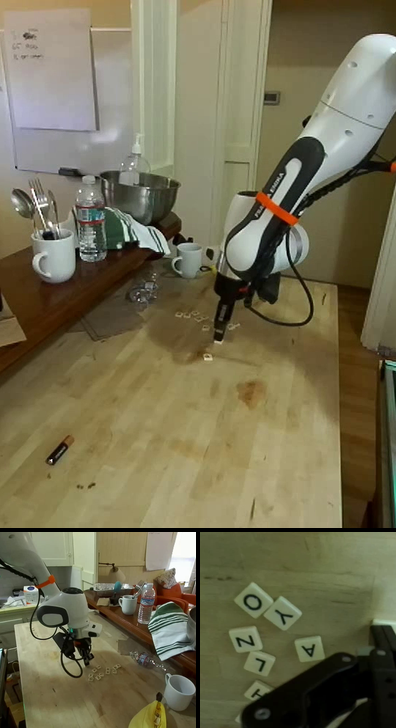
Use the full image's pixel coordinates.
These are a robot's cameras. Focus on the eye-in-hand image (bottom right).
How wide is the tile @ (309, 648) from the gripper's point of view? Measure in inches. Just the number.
0.8
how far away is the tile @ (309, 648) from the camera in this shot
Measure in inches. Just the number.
7.0
